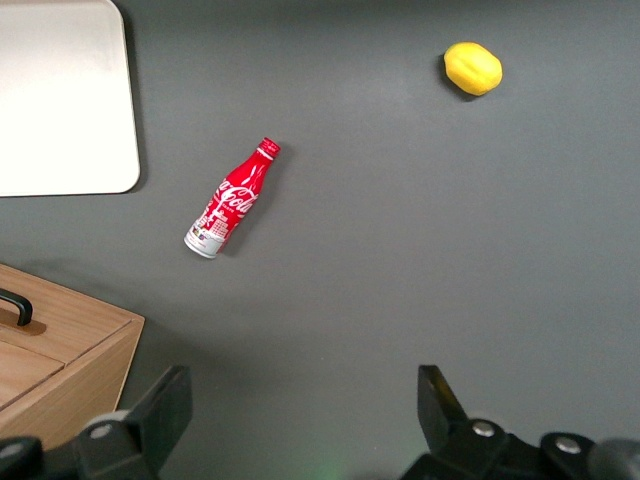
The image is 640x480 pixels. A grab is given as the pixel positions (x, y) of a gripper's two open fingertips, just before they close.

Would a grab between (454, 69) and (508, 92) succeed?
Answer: No

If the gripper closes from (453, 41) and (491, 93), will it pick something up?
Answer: Yes

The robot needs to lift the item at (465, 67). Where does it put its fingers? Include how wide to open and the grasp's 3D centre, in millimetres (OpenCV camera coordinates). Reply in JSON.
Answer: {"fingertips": [[454, 40], [481, 99]], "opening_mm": 89, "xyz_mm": [201, -238, 536]}

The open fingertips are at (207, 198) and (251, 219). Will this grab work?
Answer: Yes

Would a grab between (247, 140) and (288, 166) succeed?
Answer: No

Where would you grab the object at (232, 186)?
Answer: [[215, 182], [256, 211]]

